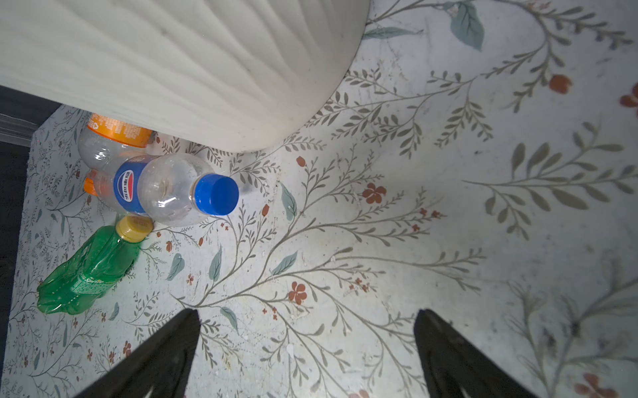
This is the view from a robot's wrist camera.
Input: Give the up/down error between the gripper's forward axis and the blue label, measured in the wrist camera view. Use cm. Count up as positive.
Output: 1.7
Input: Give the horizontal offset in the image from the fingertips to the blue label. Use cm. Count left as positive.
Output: 15.1
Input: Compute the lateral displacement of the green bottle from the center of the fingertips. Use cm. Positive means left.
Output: 23.9
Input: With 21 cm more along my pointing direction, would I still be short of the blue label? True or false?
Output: false
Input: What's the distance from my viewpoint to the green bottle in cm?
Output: 24.0
